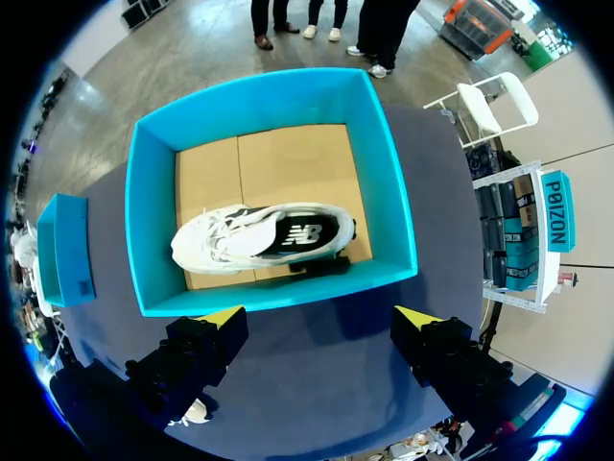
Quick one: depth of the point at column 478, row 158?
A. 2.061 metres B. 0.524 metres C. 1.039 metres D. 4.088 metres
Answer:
C
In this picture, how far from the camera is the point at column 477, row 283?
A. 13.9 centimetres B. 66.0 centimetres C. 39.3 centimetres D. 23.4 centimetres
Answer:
C
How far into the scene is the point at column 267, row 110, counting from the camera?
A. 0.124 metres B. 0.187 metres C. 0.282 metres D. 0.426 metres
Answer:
C
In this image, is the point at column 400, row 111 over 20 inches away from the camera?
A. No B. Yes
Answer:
A
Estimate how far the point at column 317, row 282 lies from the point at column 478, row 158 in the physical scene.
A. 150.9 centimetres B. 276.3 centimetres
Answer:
A
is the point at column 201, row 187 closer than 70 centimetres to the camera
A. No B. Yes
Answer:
B
